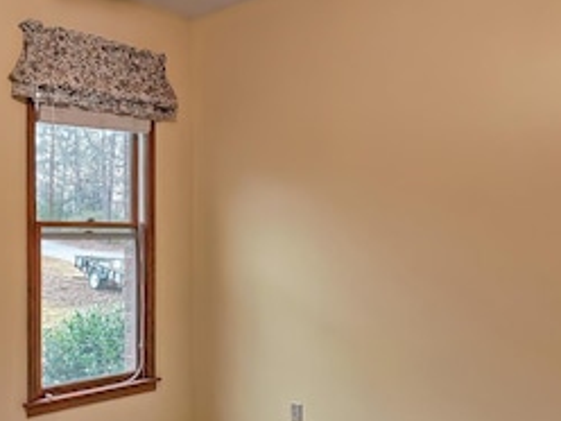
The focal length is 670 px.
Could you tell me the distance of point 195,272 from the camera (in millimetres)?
4229

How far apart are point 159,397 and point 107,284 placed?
2.56 feet

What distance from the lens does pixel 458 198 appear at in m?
3.29

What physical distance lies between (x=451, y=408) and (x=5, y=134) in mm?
2486

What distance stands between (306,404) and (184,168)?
160 cm

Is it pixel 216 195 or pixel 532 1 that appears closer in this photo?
pixel 532 1

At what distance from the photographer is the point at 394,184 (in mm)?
3470

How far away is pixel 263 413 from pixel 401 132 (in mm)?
1718

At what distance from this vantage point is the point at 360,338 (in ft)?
11.5

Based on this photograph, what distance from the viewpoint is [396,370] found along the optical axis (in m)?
3.39

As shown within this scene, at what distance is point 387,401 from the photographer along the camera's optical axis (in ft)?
11.2

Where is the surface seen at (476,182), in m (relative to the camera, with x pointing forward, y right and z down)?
(3.25, 0.84, -0.11)

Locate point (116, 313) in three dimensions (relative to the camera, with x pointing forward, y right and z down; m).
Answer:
(3.80, -0.96, 0.60)

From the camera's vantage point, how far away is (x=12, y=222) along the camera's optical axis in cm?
318

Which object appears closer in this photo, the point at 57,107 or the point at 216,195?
the point at 57,107

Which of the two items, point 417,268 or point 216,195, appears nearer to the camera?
point 417,268

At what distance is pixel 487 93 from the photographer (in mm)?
3239

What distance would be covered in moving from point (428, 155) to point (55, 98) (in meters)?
1.86

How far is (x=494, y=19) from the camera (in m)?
3.24

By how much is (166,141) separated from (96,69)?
68 centimetres

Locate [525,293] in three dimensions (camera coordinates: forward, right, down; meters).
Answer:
(3.09, 1.01, 0.36)
